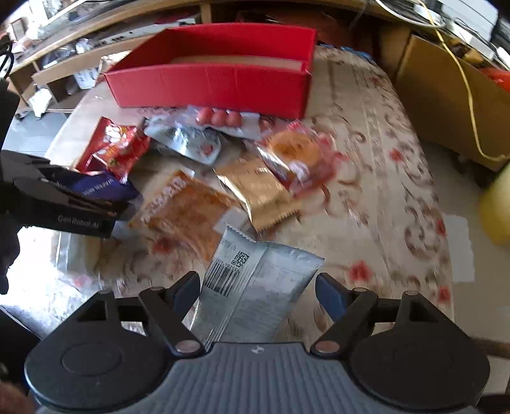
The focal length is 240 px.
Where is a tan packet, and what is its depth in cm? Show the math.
Position in the image: (266, 202)
Edge pixels: (240, 202), (274, 177)
Size in the image = √((274 - 240)² + (202 - 177)²) = 42 px
Physical size ≈ 4.0 cm
Distance from the camera = focal length × physical size / size in the image = 240 × 4.0 / 42 = 22.9 cm
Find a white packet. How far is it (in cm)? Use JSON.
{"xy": [254, 282], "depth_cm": 12.5}
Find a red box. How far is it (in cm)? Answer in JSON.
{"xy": [144, 79], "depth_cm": 24.5}
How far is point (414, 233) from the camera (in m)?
0.209
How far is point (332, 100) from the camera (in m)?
0.290
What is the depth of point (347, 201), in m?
0.224
